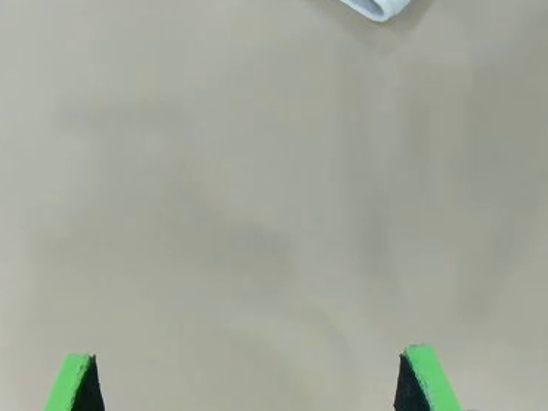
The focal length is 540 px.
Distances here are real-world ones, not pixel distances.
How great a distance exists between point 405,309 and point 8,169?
0.292 metres

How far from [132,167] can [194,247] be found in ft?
0.227

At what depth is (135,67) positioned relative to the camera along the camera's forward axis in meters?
0.362

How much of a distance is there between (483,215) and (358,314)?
0.104 meters

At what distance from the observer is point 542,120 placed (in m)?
0.340

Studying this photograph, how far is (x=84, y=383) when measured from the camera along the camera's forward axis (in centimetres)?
12.0

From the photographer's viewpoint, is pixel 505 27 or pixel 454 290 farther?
pixel 505 27

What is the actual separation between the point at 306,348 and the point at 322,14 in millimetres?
226

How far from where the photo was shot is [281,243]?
0.337 m

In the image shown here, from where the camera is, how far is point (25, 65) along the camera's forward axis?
0.369 meters

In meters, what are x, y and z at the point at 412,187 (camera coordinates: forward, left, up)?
(0.338, -0.090, 0.012)

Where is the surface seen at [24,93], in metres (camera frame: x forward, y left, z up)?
(0.365, 0.186, 0.084)

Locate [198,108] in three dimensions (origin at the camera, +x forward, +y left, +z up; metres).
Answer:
(0.354, 0.050, 0.065)

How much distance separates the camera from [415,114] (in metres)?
0.345

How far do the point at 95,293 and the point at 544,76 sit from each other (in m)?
0.347

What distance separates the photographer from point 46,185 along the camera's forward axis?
0.352 metres

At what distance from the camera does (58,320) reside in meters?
0.337

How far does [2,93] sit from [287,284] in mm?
256

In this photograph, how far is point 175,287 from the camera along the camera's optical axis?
1.103 feet

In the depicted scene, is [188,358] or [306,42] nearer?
[188,358]

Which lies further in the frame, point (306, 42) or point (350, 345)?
point (306, 42)
